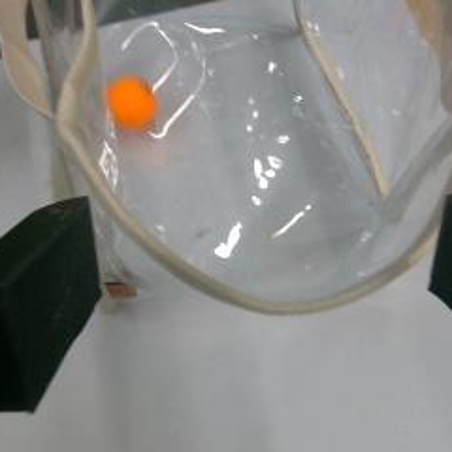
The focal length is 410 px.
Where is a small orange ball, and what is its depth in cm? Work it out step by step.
Location: (130, 96)
Endpoints: (121, 77), (142, 127)
Size in pixels = sqrt((142 - 121)**2 + (127 - 77)**2) = 54 px
Actual size ~ 4.4 cm
Distance = focal length * actual size / size in pixels = 410 * 4.4 / 54 = 33.4 cm
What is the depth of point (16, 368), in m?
0.066
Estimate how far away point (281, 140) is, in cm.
35.6
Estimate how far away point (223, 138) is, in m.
0.358
